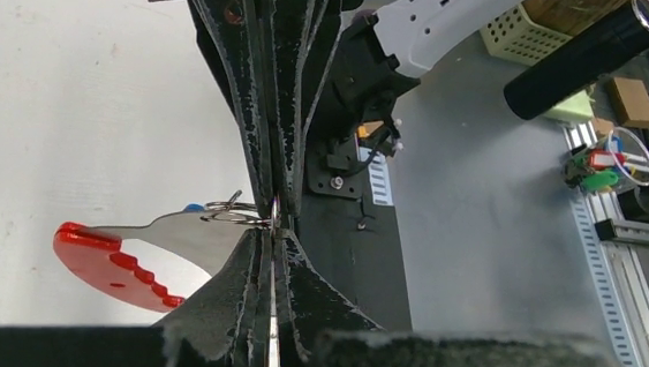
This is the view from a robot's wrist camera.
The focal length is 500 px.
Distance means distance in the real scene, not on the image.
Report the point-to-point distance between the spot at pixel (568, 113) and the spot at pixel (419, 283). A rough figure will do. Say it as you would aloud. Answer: four hundred forty-eight millimetres
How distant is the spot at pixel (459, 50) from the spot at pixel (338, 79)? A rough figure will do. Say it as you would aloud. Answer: three hundred fifty-seven millimetres
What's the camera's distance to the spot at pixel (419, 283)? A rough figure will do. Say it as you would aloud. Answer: five hundred seventy-six millimetres
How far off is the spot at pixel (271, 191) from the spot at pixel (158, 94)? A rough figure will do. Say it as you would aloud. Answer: four hundred five millimetres
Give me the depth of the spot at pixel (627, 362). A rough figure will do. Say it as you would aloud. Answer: seven hundred two millimetres
